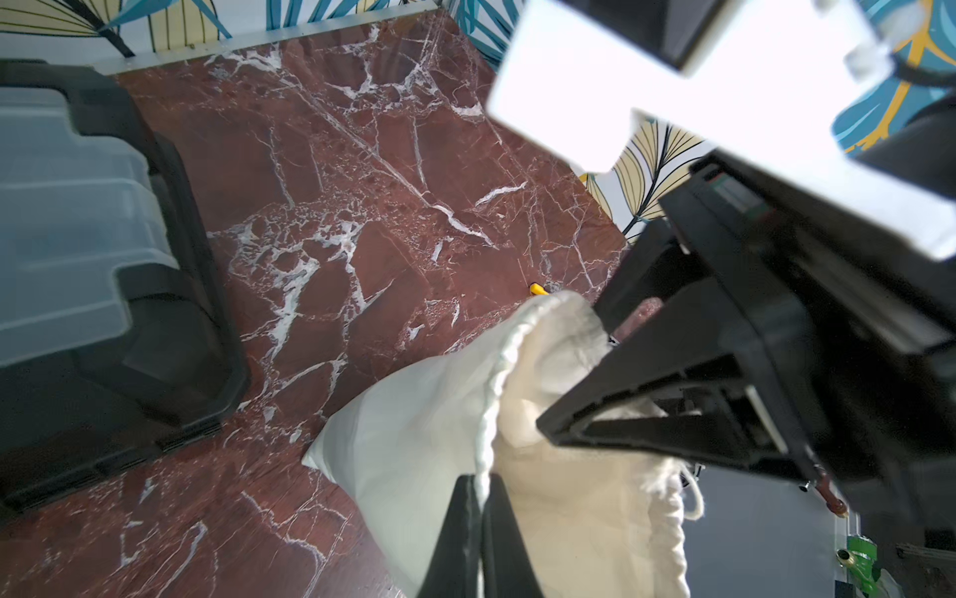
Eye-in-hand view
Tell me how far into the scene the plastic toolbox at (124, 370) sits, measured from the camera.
15.4 centimetres
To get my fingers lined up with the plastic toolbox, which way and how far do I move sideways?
16.2 centimetres left
